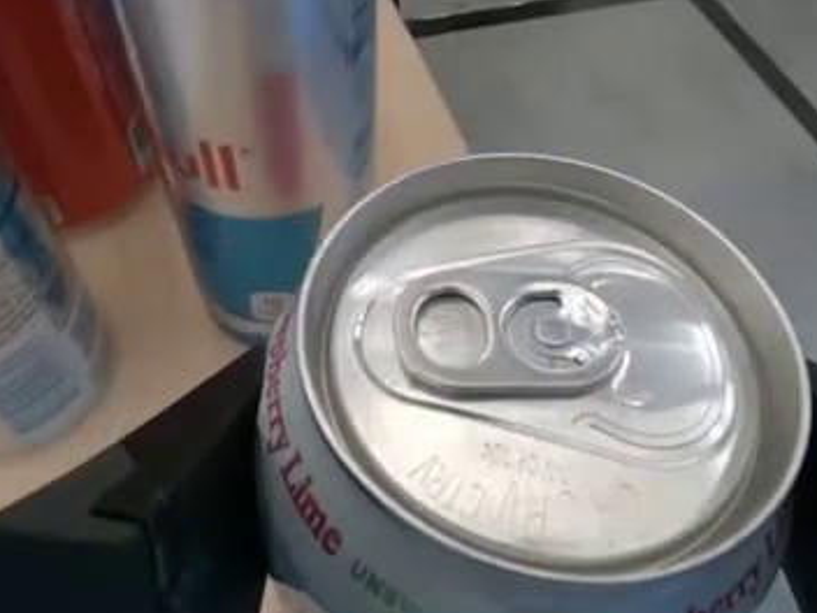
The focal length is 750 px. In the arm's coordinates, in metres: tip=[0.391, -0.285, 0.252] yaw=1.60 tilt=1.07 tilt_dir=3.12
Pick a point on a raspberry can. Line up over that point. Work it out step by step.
Raspberry can: pixel (532, 407)
Spot straight below the gripper: (511, 392)
Error right in the image ≈ -0.003 m
Error up in the image ≈ -0.016 m
Image right, in the arm's axes = (cos(yaw), sin(yaw)) = (cos(1.60), sin(1.60)) = (-0.029, 1.000)
Image up, in the arm's axes = (-sin(yaw), cos(yaw)) = (-1.000, -0.029)
Move = error right × image right + error up × image up = -0.003 × (-0.029, 1.000) + (-0.016) × (-1.000, -0.029) = (0.016, -0.003) m
New position = tip + move = (0.391, -0.285) + (0.016, -0.003) = (0.407, -0.288) m
Length of the move = √(0.016² + (-0.003)²) = 0.016 m
Lined up already (within 0.02 m)? 0.016 < 0.02, so yes
